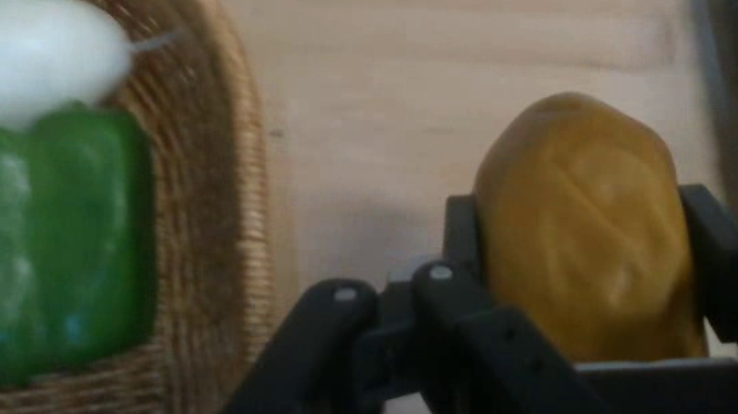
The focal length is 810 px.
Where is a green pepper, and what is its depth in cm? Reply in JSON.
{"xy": [65, 247], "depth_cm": 24.4}
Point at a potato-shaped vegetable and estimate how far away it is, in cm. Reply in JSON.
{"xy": [587, 228], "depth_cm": 15.5}
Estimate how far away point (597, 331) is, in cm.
14.6
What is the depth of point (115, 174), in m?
0.25
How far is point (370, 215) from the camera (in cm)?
31.9
